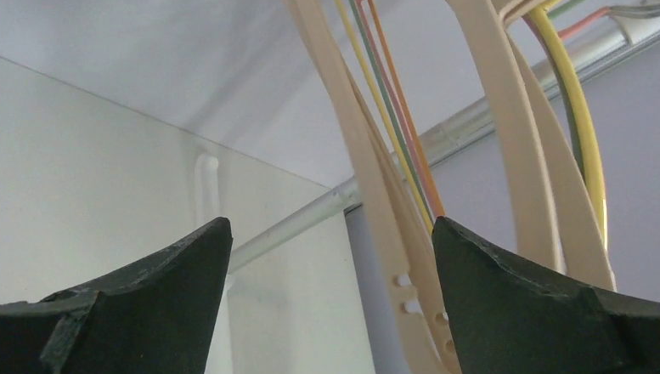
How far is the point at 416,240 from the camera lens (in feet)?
0.720

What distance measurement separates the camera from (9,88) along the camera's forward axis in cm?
42.3

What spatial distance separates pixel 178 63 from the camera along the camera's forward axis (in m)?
0.484

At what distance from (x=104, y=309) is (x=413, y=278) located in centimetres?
17.2

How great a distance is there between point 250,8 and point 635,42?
379 mm

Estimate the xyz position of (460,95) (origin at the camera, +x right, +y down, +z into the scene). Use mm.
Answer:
(226, -157, 624)

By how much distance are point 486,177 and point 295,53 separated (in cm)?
41.3

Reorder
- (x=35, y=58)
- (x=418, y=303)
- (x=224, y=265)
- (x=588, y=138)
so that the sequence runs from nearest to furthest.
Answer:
(x=224, y=265) < (x=588, y=138) < (x=418, y=303) < (x=35, y=58)

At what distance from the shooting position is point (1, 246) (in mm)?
355

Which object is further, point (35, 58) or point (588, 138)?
point (35, 58)

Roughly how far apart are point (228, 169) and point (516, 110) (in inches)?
20.97

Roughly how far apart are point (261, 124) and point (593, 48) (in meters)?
0.474

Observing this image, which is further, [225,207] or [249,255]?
[225,207]

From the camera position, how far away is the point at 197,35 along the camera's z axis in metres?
0.454

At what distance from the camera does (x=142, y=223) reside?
46.7cm

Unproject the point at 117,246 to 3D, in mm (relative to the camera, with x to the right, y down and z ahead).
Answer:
(-249, 69, 433)

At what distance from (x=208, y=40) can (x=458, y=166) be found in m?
0.503

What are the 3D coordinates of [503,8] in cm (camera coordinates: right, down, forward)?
(8.4, -8.7, 17.4)

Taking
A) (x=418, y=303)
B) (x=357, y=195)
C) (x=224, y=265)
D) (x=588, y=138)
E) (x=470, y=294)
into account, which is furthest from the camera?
(x=357, y=195)

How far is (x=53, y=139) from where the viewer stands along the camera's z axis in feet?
1.416

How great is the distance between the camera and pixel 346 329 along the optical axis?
0.658 meters

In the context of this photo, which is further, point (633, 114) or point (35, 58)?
point (633, 114)

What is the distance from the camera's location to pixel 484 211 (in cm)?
65.8
